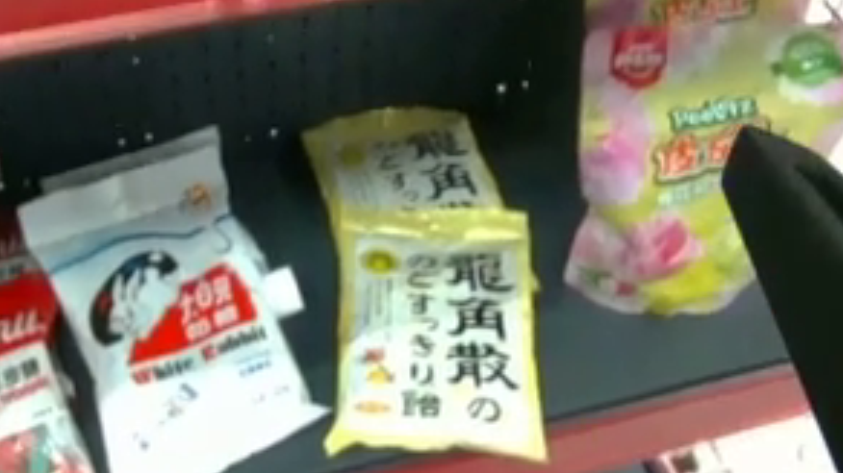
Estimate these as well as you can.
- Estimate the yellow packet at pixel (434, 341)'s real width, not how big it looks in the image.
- Approx. 124 millimetres
